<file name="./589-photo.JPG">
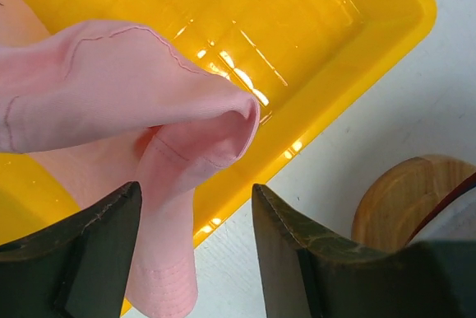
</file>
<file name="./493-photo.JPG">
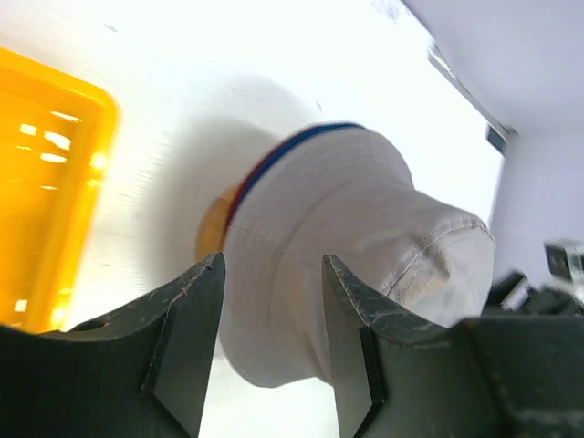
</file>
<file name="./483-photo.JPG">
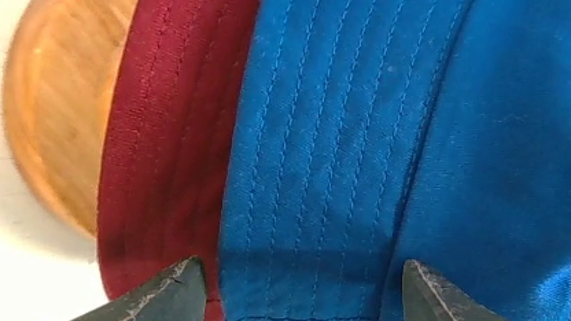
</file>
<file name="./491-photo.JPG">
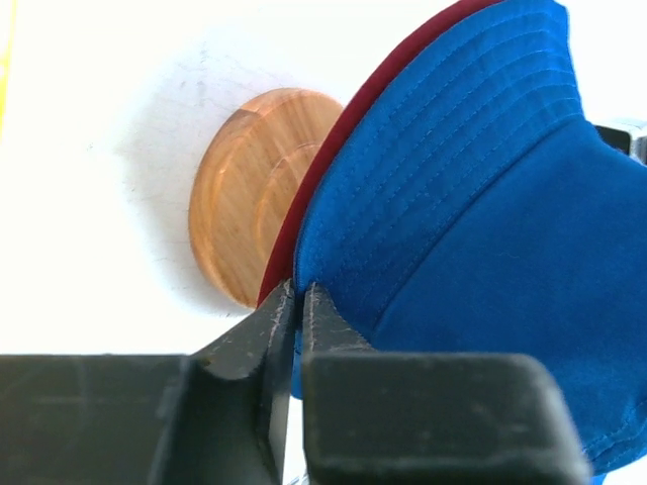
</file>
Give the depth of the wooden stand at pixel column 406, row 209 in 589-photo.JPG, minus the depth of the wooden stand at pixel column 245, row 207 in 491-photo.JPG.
8.3 cm

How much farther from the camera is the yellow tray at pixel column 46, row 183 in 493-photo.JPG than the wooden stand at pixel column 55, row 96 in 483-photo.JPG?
5.8 cm

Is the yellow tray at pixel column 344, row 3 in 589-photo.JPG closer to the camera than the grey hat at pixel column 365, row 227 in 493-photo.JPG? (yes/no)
no

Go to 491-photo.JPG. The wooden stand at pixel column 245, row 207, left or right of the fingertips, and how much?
left: 3.7 cm

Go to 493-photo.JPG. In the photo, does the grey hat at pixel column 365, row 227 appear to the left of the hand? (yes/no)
no

